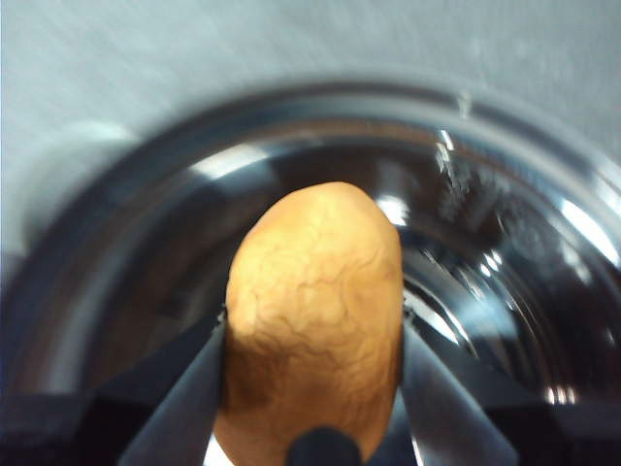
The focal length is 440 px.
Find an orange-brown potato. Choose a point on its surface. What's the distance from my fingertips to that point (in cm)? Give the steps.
Where the fingertips would meet: pixel (321, 336), depth ≈ 12.3 cm
Orange-brown potato: pixel (313, 353), depth ≈ 9.7 cm
Forward = object depth − fingertip depth = 9.7 − 12.3 = -2.6 cm
Right of the fingertips ≈ -0.2 cm
Down from the fingertips ≈ -0.2 cm
Total distance = √(forward² + right² + down²) = √((-2.6)² + (-0.2)² + (-0.2)²) = 2.6 cm
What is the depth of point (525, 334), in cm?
18.3
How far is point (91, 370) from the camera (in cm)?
18.3
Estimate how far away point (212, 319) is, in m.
0.117
